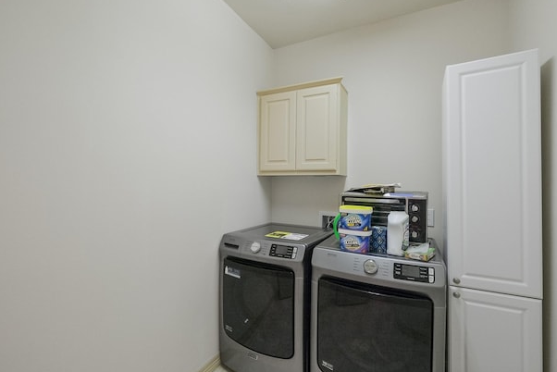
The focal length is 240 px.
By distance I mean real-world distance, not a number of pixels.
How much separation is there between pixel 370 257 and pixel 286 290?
0.54 metres

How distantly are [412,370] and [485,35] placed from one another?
2182mm

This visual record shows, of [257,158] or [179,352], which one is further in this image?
[257,158]

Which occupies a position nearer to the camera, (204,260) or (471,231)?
(471,231)

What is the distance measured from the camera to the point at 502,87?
1.21 m

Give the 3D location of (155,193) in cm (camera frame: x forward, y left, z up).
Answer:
(131, 67, -4)

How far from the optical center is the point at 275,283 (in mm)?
1522

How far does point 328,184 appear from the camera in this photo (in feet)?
7.40

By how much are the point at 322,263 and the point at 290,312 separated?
37cm

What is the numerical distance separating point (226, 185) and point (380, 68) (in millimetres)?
1597

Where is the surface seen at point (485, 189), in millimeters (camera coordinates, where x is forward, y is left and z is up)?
(1235, -1020, -16)

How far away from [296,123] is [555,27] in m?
1.44

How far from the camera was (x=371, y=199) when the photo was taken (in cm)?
159

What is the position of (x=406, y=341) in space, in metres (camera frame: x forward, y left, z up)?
(1.20, -0.62, -0.76)

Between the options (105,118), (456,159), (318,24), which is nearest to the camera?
(105,118)

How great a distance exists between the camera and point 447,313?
1.27 metres

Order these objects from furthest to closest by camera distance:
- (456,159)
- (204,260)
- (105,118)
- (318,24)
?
(318,24) → (204,260) → (456,159) → (105,118)

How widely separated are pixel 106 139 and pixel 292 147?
1.34 metres

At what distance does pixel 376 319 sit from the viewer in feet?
4.14

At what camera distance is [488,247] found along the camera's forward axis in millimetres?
1228

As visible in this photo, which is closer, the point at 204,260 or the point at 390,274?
the point at 390,274

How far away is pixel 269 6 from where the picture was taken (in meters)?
1.87

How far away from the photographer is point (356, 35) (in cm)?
214
